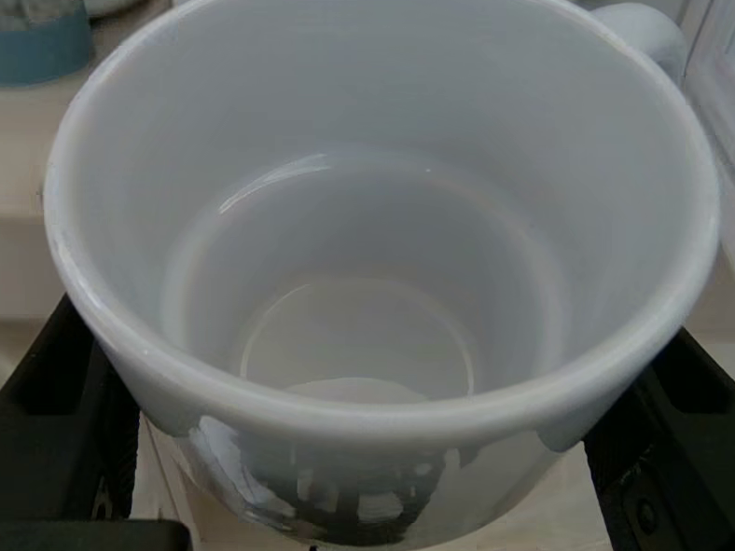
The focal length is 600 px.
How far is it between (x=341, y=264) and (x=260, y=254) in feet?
0.06

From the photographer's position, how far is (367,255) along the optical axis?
136mm

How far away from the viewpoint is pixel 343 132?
0.399ft

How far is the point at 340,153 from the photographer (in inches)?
4.88

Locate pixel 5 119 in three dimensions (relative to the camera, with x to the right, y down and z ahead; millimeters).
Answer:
(-277, -119, 432)

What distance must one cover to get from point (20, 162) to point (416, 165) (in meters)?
0.36

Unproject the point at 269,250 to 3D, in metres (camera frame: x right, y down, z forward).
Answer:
(-0.021, -0.005, 0.128)

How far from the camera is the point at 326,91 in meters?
0.12

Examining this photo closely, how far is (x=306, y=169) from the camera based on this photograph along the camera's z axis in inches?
4.87

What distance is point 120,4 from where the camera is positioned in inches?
23.00

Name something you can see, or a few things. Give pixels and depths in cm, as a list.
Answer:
- cup (382,244): 13.5 cm

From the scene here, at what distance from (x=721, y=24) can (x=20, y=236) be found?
0.45m

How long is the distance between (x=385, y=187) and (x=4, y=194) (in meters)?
0.33

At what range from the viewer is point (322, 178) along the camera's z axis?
4.95 inches

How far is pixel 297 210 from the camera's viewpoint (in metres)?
0.13
